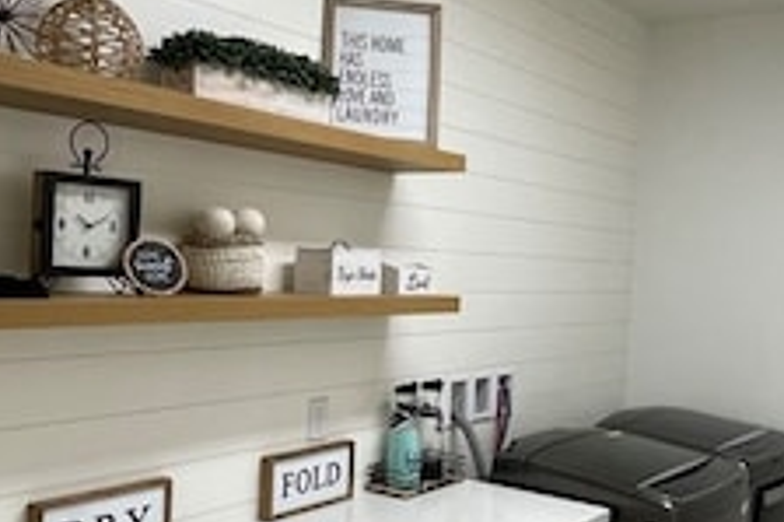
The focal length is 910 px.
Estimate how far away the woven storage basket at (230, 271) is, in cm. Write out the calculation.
Edges: (186, 268), (268, 268)
Actual span ≈ 17.6 cm
Span in the image = 268 - 186 = 82 px
Distance from the camera = focal length * actual span / span in the image = 910 * 17.6 / 82 = 195.3 cm
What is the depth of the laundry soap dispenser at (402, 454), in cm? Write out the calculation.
Edges: (405, 407), (401, 492)
Actual span ≈ 24.3 cm
Span in the image = sqrt((405 - 401)^2 + (492 - 407)^2) = 85 px
Distance from the camera = focal length * actual span / span in the image = 910 * 24.3 / 85 = 260.2 cm
